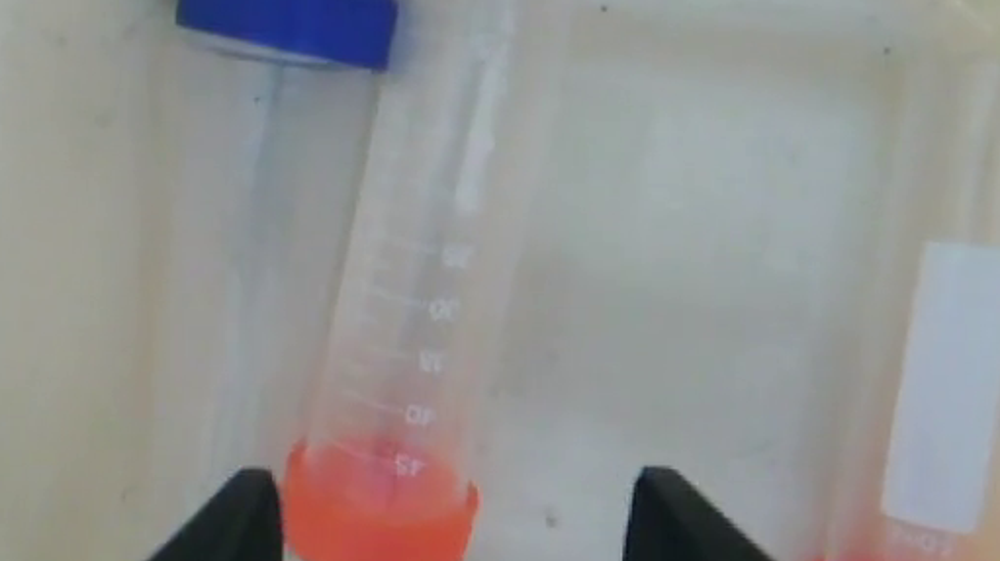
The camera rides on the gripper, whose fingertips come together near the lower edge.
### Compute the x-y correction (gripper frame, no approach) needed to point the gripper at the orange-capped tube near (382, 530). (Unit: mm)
left by 12 mm, down by 21 mm

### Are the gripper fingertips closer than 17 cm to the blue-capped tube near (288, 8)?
yes

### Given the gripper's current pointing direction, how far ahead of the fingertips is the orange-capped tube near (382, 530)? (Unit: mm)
32 mm

